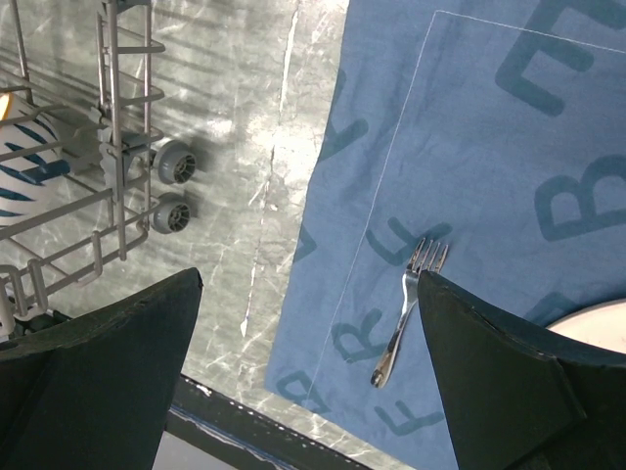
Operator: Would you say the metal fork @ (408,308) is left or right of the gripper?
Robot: Right for the metal fork @ (408,308).
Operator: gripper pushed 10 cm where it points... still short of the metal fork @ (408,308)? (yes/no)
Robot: no
